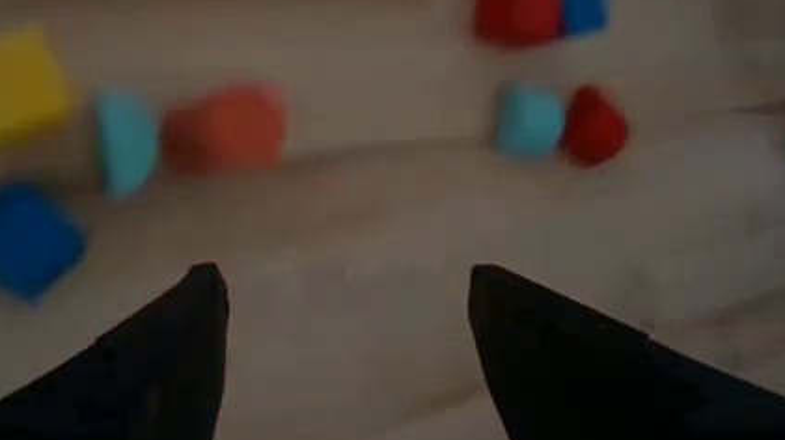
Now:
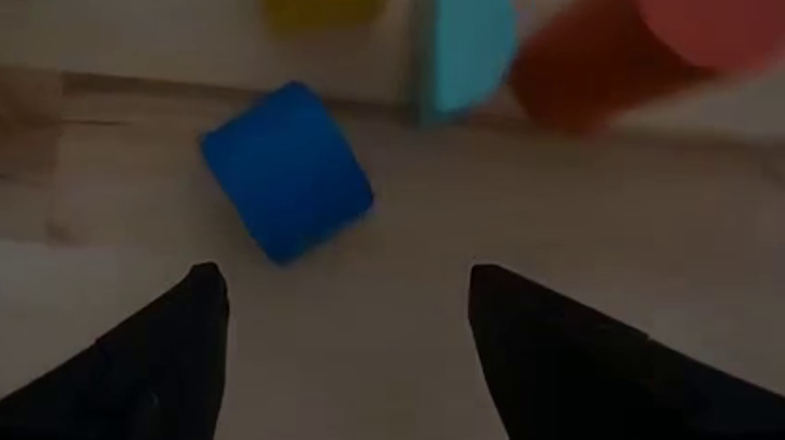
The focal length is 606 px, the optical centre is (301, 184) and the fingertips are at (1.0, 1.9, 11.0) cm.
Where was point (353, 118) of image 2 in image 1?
[62, 195]
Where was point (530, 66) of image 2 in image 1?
[170, 149]
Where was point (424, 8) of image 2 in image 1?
[96, 122]
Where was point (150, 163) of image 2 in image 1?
out of view
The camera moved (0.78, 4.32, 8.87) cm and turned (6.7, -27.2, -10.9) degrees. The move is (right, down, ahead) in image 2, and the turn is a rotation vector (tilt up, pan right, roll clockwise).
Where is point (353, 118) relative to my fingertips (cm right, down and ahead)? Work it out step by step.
Match in image 1: (62, 195)
Lens distortion: small
Corrected for the turn = (62, 195) rotated by (-6.7, 27.2, 10.9) degrees = (355, 248)
Parallax in y = 248 − 118 = 130 px
Pixels from centre = 248 − 184 = 64 px
Depth = (focal length × move down − pixels from centre × move ahead) ÷ parallax = (606 × 4.32 − 64 × 8.87) ÷ 130 = (2617.92 − 567.68) ÷ 130 = 2050.24 ÷ 130 = 15.8 cm
Right of the camera = (x − centre x) × depth ÷ focal length = (353 − 301) × 15.8 ÷ 606 = 1.4 cm
Down from the camera = (y − centre y) × depth ÷ focal length = (118 − 184) × 15.8 ÷ 606 = -1.7 cm
Offset = (right, down, depth) − fingertips = (1.4, -1.7, 15.8) − (1.0, 1.9, 11.0) = (0.4, -3.6, 4.8) cm
Would closing now pinch that exact spot? no
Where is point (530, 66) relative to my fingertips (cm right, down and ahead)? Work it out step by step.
Match in image 1: (170, 149)
Lens distortion: small
Corrected for the turn = (170, 149) rotated by (-6.7, 27.2, 10.9) degrees = (464, 225)
Parallax in y = 225 − 66 = 159 px
Pixels from centre = 225 − 184 = 41 px
Depth = (focal length × move down − pixels from centre × move ahead) ÷ parallax = (606 × 4.32 − 41 × 8.87) ÷ 159 = (2617.92 − 363.67) ÷ 159 = 2254.25 ÷ 159 = 14.2 cm
Right of the camera = (x − centre x) × depth ÷ focal length = (530 − 301) × 14.2 ÷ 606 = 5.4 cm
Down from the camera = (y − centre y) × depth ÷ focal length = (66 − 184) × 14.2 ÷ 606 = -2.8 cm
Offset = (right, down, depth) − fingertips = (5.4, -2.8, 14.2) − (1.0, 1.9, 11.0) = (4.4, -4.7, 3.2) cm
Would closing now pinch that exact spot? no
